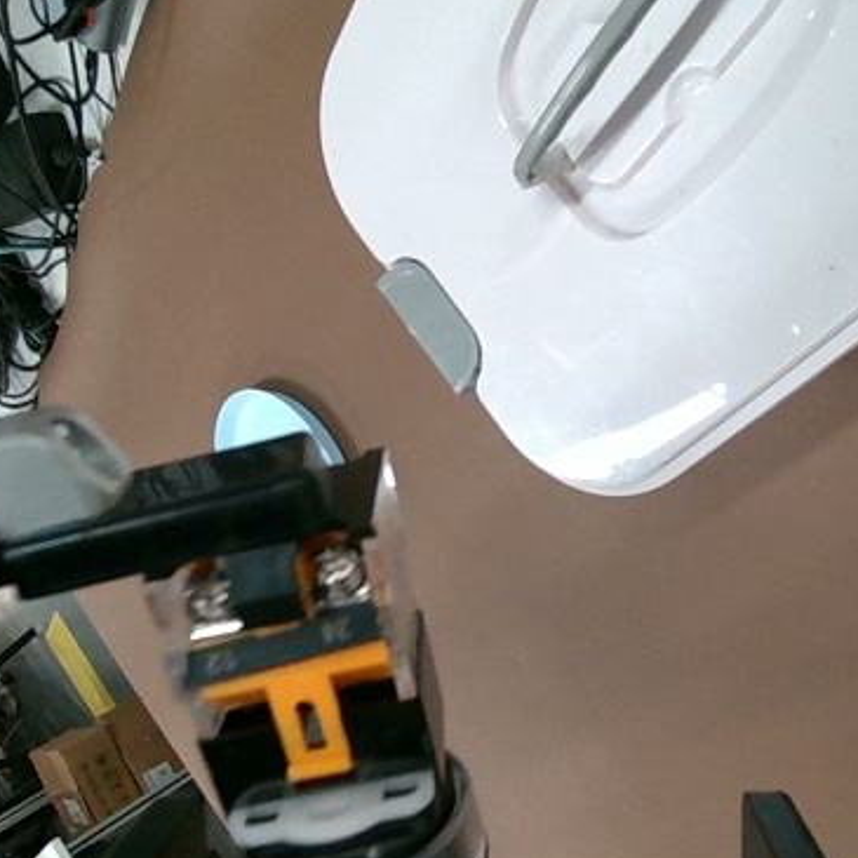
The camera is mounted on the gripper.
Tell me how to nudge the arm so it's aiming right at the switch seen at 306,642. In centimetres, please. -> Left: 2.4 centimeters; up: 3.8 centimeters.
